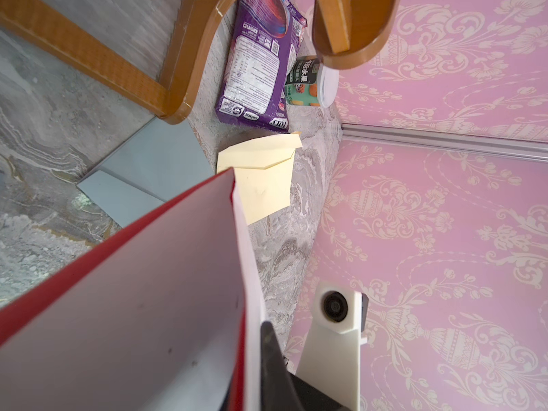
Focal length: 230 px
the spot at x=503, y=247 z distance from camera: 0.59 m
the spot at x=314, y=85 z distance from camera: 0.34 m
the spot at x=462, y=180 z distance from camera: 0.64 m
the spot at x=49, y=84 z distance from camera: 0.14 m
